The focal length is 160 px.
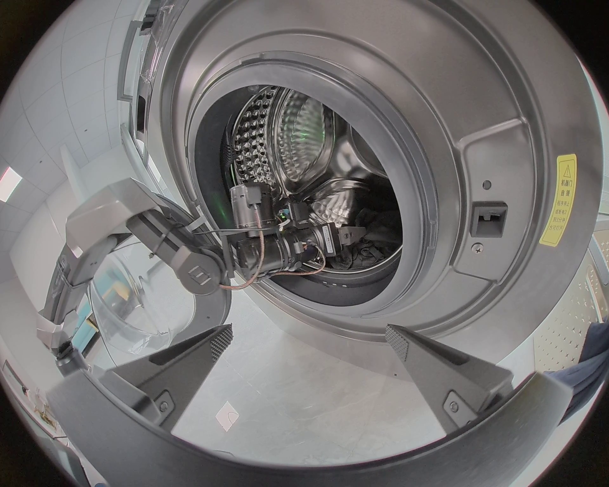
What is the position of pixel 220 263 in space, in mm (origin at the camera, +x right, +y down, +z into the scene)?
(-111, 28, 202)

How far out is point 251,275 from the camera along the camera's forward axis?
0.693ft

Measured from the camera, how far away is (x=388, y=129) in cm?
6.8

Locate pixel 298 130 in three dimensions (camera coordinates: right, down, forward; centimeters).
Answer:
(-1.7, -29.1, 37.7)

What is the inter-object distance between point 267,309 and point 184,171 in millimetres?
391

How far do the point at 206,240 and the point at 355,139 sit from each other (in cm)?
37.6

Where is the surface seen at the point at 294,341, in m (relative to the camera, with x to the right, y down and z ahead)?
(-0.039, 0.359, 0.541)

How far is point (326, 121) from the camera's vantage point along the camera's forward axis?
1.039 ft

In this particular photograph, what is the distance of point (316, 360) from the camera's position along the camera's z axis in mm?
453

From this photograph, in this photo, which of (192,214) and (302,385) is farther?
(302,385)

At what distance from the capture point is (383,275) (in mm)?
202

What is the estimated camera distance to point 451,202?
7.3cm

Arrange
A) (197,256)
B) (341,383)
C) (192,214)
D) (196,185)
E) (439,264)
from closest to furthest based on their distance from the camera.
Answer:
(439,264), (197,256), (196,185), (192,214), (341,383)

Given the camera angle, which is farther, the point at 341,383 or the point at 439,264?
the point at 341,383

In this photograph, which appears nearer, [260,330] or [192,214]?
[192,214]

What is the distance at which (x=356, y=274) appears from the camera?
0.259 m

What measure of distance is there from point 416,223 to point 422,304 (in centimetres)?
9.2

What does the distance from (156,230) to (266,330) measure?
0.598 m

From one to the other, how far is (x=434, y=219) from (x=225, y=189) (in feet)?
0.990

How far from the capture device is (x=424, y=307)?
132 mm

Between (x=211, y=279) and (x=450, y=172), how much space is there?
257 mm

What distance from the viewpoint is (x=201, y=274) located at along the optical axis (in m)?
0.192

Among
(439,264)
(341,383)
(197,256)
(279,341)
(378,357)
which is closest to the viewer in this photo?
(439,264)
